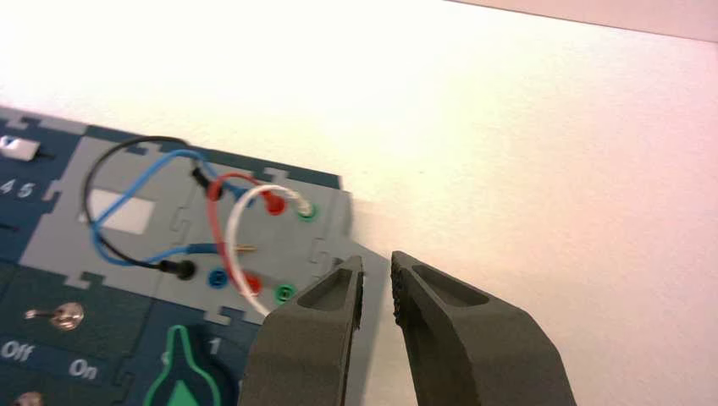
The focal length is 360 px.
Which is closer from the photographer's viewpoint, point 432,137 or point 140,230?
point 140,230

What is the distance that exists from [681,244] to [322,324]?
0.385 metres

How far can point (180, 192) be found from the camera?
253 mm

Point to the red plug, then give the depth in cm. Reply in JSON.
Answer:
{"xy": [251, 282], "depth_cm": 23.2}

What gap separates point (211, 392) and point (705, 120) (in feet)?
1.627

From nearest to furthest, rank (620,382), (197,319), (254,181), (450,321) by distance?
(450,321) < (197,319) < (254,181) < (620,382)

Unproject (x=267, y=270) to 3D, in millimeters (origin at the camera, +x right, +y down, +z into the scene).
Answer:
(-59, 45, 235)

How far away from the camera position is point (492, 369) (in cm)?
7.0

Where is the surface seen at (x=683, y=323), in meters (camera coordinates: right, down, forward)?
(0.274, 0.103, 0.300)

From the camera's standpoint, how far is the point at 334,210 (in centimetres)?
24.7

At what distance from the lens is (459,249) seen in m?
0.323

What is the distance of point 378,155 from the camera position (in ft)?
1.158

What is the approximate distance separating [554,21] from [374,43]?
0.203 m

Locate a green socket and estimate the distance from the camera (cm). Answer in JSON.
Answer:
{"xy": [306, 211], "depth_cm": 24.1}

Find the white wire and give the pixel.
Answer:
(232, 227)

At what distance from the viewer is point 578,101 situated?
14.48 inches

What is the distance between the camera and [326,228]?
0.243 m

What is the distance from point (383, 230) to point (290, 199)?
111 millimetres

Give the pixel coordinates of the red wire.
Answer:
(212, 205)

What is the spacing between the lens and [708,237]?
0.322 m

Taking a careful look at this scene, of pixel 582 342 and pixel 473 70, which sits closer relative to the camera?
pixel 582 342
